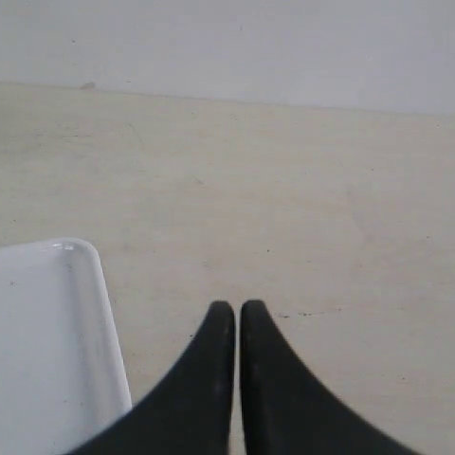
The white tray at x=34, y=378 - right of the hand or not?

No

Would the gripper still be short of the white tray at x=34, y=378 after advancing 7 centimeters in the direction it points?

Yes

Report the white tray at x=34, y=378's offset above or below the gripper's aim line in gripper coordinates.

Down: 13.2 centimeters

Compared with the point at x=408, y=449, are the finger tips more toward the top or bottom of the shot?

Top

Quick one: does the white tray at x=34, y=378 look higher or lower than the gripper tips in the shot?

Lower

